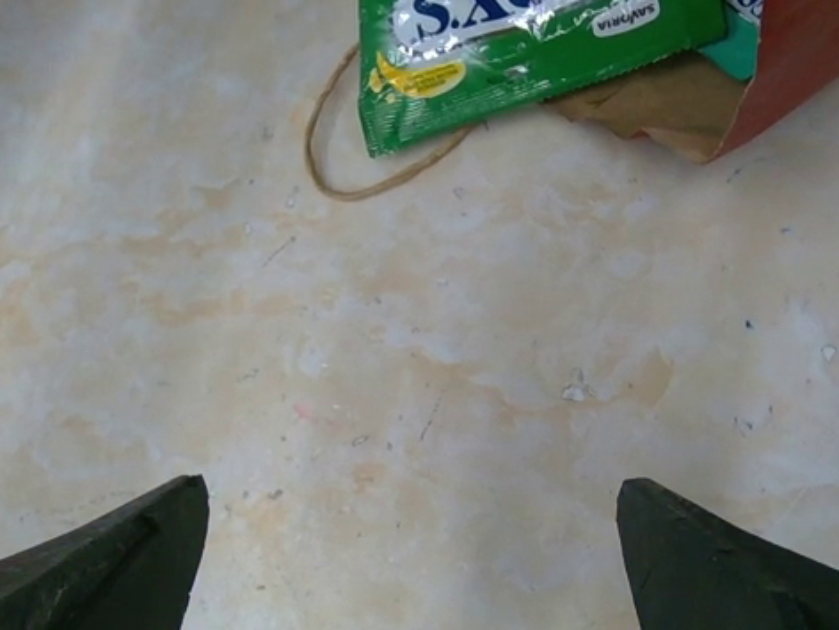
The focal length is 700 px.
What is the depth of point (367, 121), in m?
0.285
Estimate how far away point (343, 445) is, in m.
0.280
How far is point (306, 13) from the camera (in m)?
0.328
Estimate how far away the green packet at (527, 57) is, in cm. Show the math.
Actual size ≈ 12.2 cm
Opposite edges: (359, 60), (670, 56)
Apparent size = √((670 - 359)² + (60 - 56)²) = 311 px
Depth = focal length · actual size / apparent size = 700 · 12.2 / 311 = 27.5 cm
